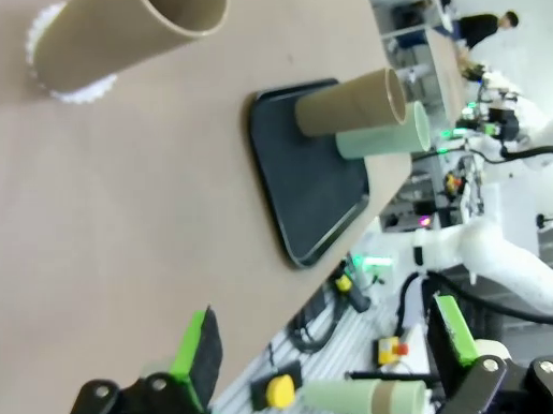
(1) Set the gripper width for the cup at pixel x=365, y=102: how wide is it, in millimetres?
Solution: Roughly 69 millimetres.
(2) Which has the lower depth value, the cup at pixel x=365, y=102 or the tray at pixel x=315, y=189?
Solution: The cup.
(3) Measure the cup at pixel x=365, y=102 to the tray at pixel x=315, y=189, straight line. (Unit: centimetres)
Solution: Roughly 16.7 centimetres.
